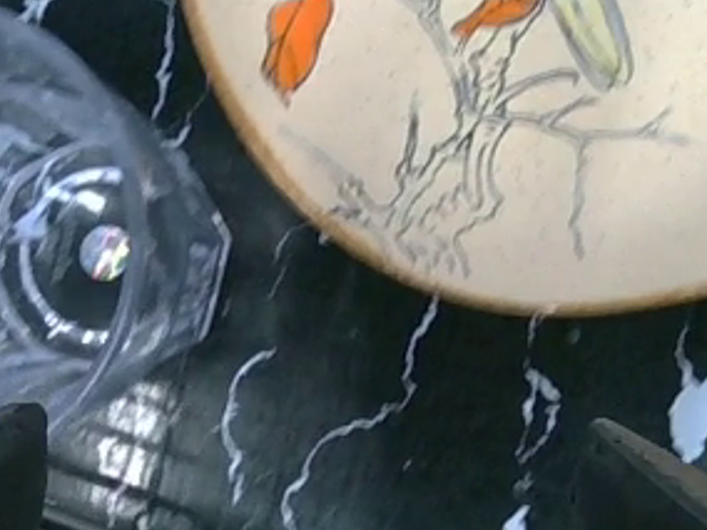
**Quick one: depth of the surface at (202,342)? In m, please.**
0.25

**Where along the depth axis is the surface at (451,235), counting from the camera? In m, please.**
0.22

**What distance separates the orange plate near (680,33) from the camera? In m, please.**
0.23

